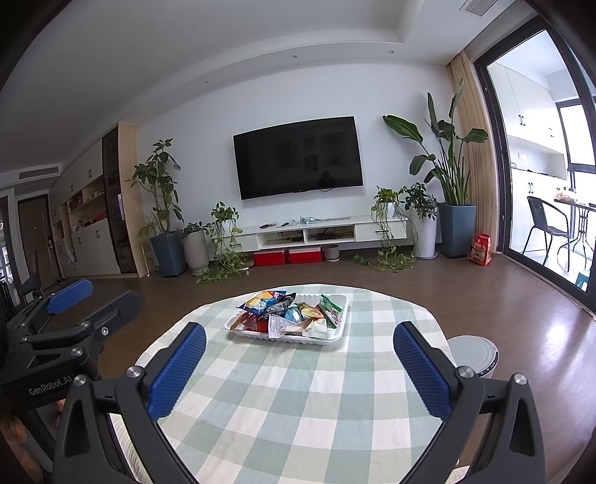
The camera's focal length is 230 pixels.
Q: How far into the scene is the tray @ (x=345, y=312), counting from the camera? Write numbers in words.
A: Twenty inches.
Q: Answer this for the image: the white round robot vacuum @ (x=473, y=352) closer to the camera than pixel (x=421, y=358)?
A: No.
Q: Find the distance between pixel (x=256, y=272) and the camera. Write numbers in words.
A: Eighty-nine inches.
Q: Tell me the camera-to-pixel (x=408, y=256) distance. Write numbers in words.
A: Eighty-six inches.
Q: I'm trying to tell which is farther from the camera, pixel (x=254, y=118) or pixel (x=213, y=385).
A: Pixel (x=254, y=118).
